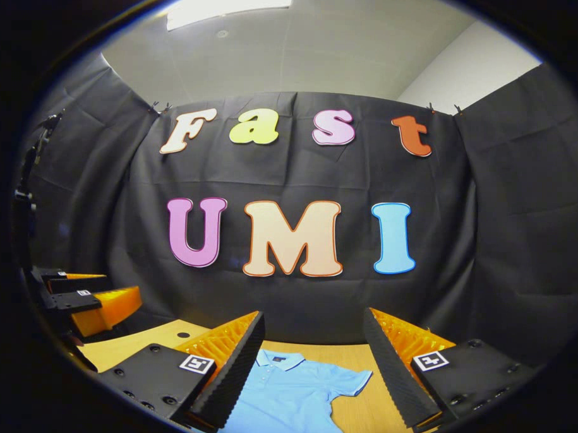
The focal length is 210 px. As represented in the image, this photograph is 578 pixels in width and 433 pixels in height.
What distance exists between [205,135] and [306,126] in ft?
1.654

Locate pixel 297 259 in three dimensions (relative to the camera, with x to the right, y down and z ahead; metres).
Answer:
(0.027, 0.169, 0.691)

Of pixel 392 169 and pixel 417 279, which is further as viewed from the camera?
pixel 392 169

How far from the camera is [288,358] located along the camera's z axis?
0.517 m

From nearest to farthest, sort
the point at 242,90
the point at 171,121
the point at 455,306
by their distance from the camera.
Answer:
1. the point at 455,306
2. the point at 171,121
3. the point at 242,90

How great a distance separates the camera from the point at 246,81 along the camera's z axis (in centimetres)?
201.0

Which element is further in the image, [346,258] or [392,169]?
[392,169]

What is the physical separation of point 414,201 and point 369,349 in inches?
28.22

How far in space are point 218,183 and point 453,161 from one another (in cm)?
117.1

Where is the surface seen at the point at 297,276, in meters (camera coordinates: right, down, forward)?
(0.027, 0.237, 0.679)

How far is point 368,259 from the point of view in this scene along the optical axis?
676 mm

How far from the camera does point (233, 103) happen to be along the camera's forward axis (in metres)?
0.959

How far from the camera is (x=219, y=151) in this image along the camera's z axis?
83.2 cm

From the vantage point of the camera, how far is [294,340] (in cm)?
65.1

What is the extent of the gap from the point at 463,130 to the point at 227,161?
140.4cm

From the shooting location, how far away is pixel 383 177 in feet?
2.578

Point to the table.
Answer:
(119,349)

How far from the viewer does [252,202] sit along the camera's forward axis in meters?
0.770
